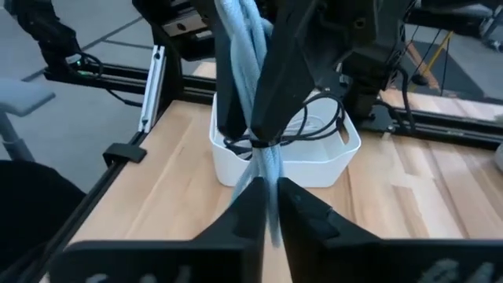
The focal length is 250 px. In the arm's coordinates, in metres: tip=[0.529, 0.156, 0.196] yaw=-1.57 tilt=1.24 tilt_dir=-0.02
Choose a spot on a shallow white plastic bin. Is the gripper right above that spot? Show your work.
Shallow white plastic bin: at (308, 167)
Spot straight below the gripper: (274, 185)
Offset right in the picture: about 0.075 m
Offset up in the picture: about 0.162 m
Picture right, in the arm's axes = (cos(yaw), sin(yaw)) = (cos(-1.57), sin(-1.57)) = (0.001, -1.000)
Picture up, in the arm's axes = (-sin(yaw), cos(yaw)) = (1.000, 0.001)
Move = offset right * picture right + offset up * picture up = 0.075 * (0.001, -1.000) + 0.162 * (1.000, 0.001) = (0.162, -0.075) m
Target = tip + move = (0.529, 0.156) + (0.162, -0.075) = (0.691, 0.081) m
Length of the move = sqrt(0.162^2 + (-0.075)^2) = 0.179 m
Lined up (within 0.02 m)? 0.179 >= 0.02, so no
